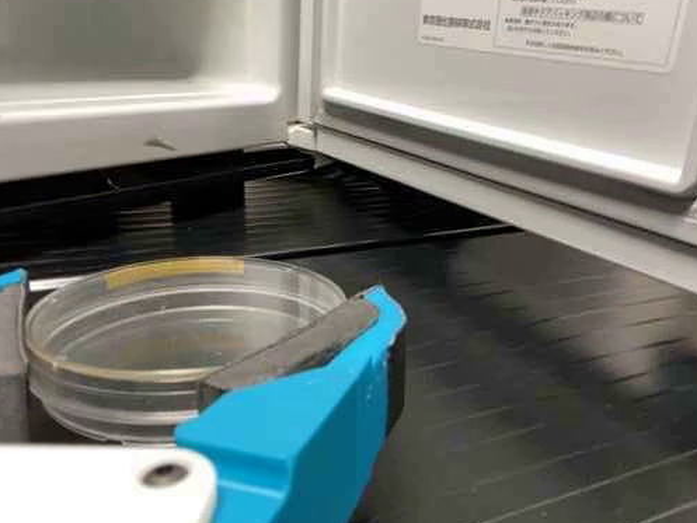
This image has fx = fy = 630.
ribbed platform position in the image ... (x=603, y=390)
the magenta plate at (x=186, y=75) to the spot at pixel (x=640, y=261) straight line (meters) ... magenta plate not visible
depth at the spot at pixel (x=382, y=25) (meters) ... 0.365
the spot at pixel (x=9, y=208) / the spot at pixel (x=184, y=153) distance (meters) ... 0.110
